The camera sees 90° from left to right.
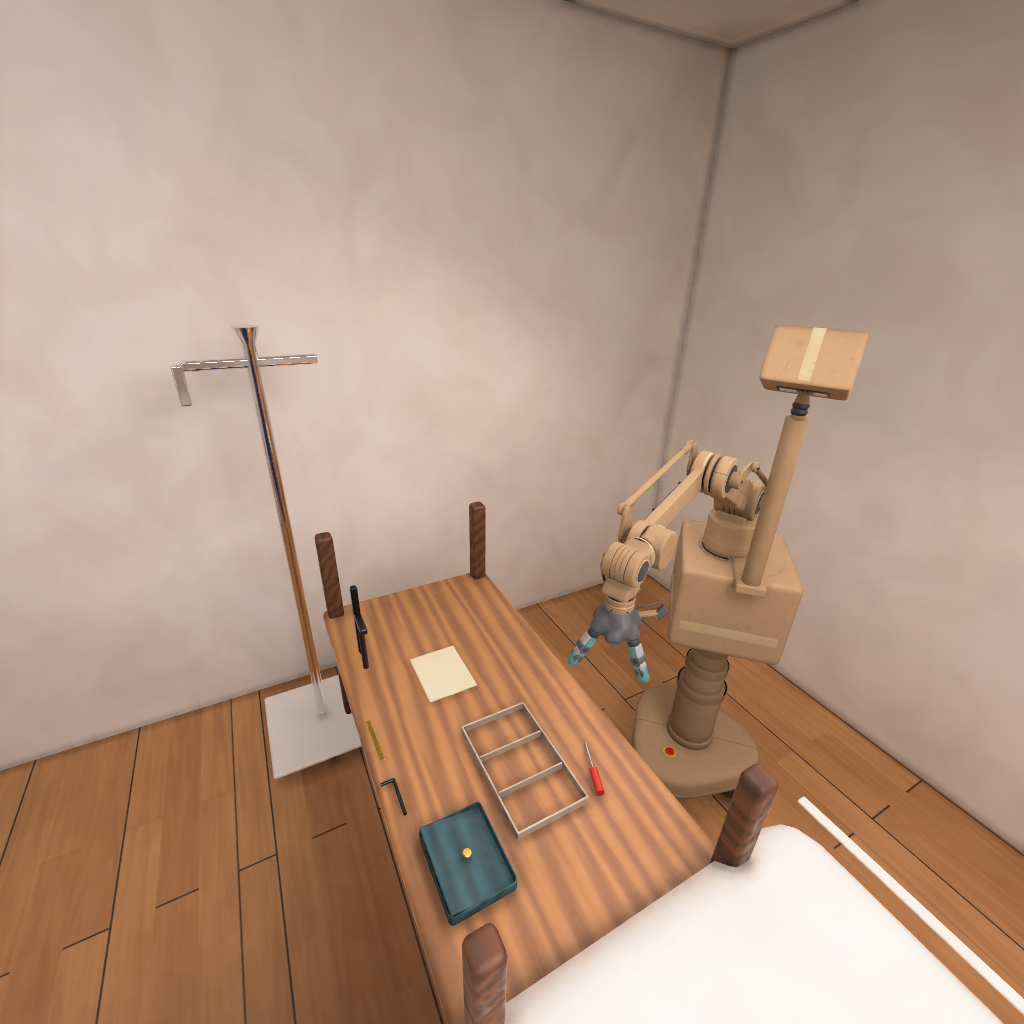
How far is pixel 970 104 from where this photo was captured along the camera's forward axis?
159.7 cm

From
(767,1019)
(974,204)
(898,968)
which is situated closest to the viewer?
(767,1019)

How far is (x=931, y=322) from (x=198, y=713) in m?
3.37

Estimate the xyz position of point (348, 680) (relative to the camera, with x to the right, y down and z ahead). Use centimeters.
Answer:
(-46.2, 47.6, 142.9)

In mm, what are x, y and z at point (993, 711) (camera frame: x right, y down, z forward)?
(1762, 730, 1850)

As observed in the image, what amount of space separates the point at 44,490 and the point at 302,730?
130.6 cm

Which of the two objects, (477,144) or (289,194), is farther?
(477,144)

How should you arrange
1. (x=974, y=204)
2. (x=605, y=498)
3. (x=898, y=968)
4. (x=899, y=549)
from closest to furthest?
(x=898, y=968) → (x=974, y=204) → (x=899, y=549) → (x=605, y=498)

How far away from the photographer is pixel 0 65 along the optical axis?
1.32 m

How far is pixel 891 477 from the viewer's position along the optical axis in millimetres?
2001

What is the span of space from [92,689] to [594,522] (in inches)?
99.21

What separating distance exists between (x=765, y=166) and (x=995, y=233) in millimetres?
967

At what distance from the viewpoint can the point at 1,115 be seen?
4.450 ft

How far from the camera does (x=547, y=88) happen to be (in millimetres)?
1955

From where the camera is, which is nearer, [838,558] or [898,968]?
[898,968]

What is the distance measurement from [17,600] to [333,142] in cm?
197.1

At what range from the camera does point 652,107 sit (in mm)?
2180

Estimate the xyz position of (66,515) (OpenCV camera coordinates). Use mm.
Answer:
(-1579, 12, 1793)

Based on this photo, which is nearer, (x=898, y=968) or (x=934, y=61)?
(x=898, y=968)

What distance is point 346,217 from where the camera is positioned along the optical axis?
182.0cm

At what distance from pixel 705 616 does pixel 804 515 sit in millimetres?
1164

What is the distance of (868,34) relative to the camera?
5.884 feet

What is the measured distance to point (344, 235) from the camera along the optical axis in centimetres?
184.0
